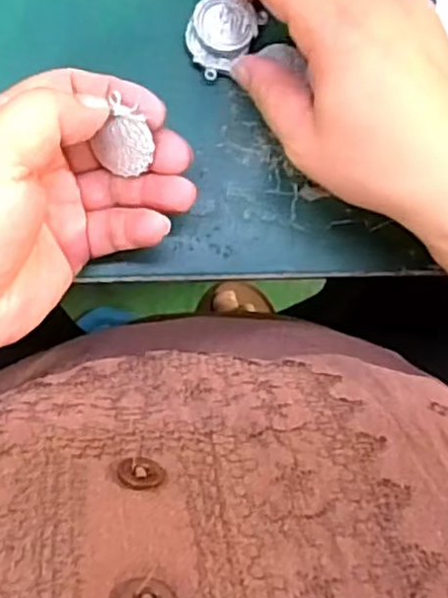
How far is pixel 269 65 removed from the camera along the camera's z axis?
27.7 centimetres

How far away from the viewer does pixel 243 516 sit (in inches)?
6.86

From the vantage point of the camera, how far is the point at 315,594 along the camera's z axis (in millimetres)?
161

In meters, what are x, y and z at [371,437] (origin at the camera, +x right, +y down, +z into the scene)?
(0.043, 0.040, 0.197)

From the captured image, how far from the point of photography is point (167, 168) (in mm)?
262

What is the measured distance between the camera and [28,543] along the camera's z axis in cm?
15.8

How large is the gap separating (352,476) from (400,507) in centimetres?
1.5

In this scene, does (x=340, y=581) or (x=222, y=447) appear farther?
(x=222, y=447)

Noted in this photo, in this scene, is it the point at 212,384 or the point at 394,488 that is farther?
the point at 212,384

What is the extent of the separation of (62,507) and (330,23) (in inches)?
6.94

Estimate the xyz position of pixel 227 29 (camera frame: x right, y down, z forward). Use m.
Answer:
(0.001, -0.116, 0.293)

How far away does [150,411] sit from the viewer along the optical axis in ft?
0.69

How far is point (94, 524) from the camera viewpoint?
163 mm

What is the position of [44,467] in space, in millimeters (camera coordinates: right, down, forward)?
(-48, 45, 181)

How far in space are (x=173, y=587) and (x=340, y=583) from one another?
0.133 feet

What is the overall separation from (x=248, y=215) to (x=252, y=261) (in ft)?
0.07

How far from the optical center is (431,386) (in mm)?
224

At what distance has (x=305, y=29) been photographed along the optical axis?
239 millimetres

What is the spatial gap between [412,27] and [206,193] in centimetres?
10.6

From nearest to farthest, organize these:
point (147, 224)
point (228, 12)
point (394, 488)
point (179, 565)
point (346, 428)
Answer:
point (179, 565)
point (394, 488)
point (346, 428)
point (147, 224)
point (228, 12)

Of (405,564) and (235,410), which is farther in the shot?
(235,410)

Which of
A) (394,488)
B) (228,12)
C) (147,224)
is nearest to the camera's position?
(394,488)

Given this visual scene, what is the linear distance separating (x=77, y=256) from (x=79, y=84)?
0.215 feet
